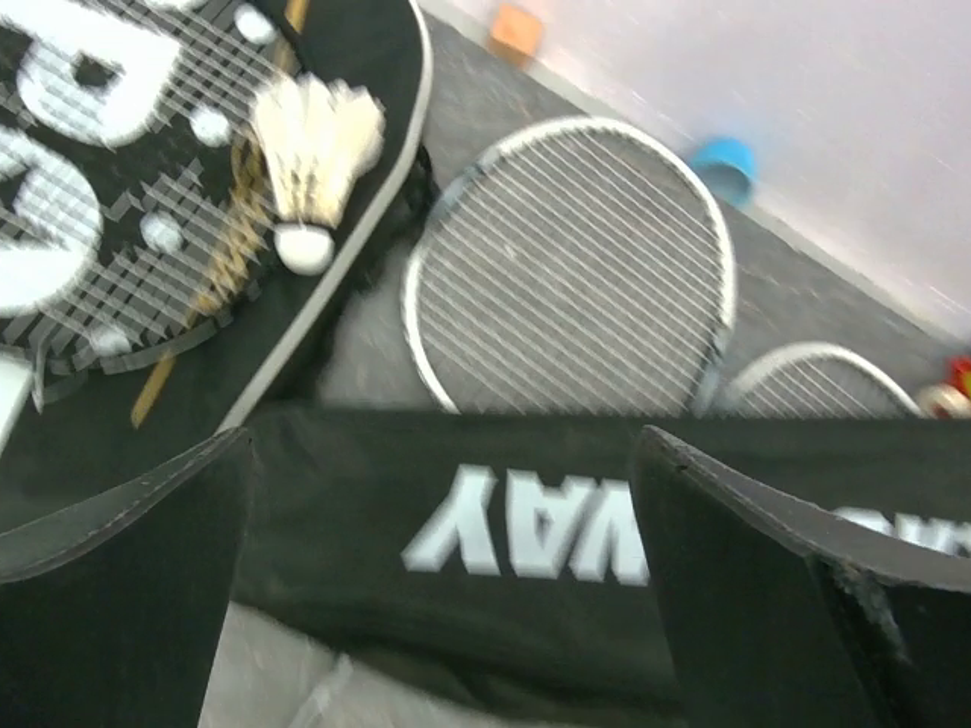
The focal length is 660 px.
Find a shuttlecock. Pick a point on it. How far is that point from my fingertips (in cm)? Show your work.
Where the fingertips would meet: pixel (440, 440), depth ≈ 15.0 cm
Shuttlecock: pixel (314, 144), depth ≈ 30.6 cm
Forward = object depth − fingertip depth = 30.6 − 15.0 = 15.6 cm
Right of the fingertips ≈ -6.0 cm
Down from the fingertips ≈ -12.0 cm
Total distance = √(forward² + right² + down²) = √(15.6² + (-6.0)² + (-12.0)²) = 20.6 cm
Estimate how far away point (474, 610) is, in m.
0.304
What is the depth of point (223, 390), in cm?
30.8
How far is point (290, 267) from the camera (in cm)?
32.5
